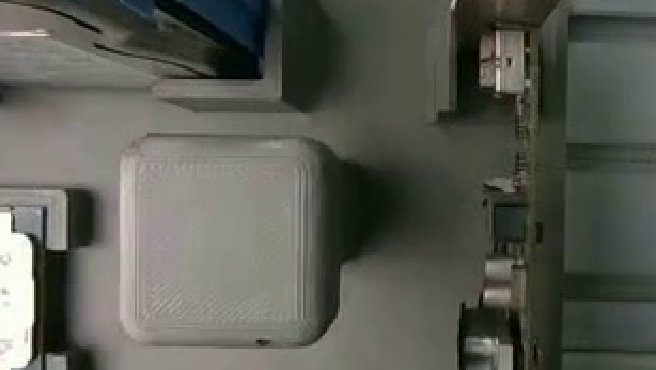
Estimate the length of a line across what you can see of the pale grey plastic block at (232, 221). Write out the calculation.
Physical span ≈ 2.8 cm
Edge pixels: (231, 345), (234, 138)
Apparent span = √((234 − 231)² + (345 − 138)²) = 207 px
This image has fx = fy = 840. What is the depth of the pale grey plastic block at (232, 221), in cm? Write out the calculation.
Depth = focal length × physical span ÷ apparent span = 840 × 2.8 ÷ 207 = 11.4 cm
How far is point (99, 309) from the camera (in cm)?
25.1
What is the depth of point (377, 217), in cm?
25.4
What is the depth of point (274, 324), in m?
0.113
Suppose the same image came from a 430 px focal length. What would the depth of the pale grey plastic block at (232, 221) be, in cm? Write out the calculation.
Depth = focal length × physical span ÷ apparent span = 430 × 2.8 ÷ 207 = 5.8 cm
